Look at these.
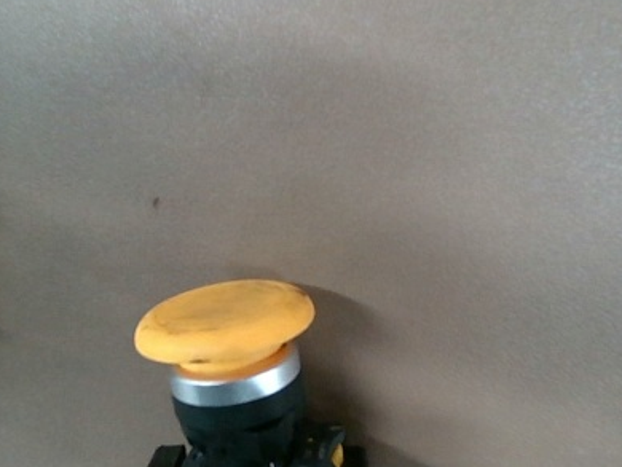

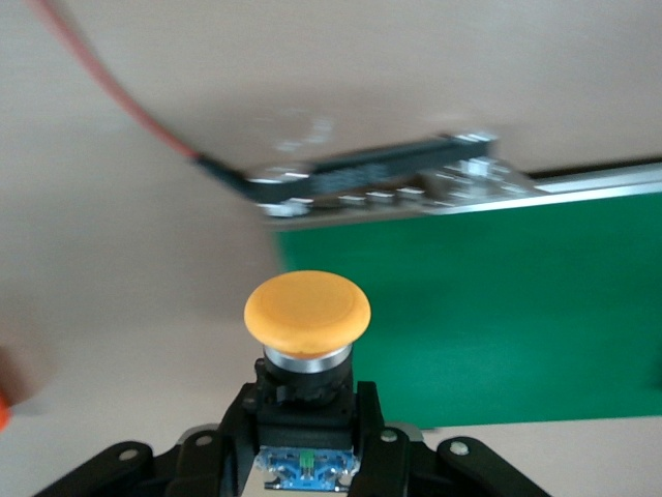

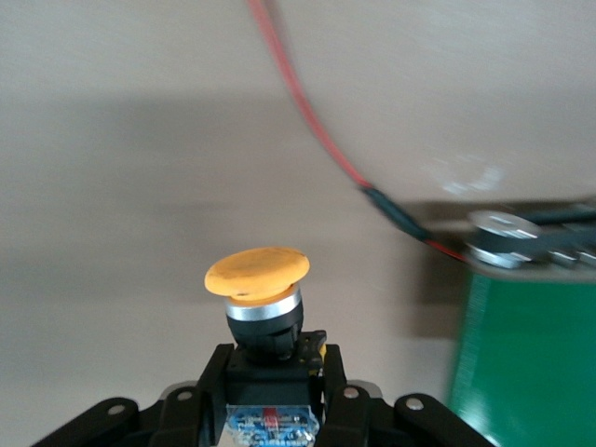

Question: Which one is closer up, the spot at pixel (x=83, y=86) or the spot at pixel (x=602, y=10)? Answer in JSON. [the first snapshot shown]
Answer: {"result": "spot at pixel (x=602, y=10)"}

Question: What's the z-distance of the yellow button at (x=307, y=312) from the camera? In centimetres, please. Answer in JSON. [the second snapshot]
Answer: {"result_cm": 12.4}

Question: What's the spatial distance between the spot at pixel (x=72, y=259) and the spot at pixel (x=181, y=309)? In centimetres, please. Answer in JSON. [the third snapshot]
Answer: {"result_cm": 8.9}

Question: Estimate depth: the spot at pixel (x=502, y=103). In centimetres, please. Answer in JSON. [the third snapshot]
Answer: {"result_cm": 21.5}

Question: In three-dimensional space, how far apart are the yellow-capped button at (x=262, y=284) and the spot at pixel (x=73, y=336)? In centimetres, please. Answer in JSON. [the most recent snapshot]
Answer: {"result_cm": 26.1}

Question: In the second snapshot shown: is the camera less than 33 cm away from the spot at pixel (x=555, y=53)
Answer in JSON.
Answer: {"result": true}

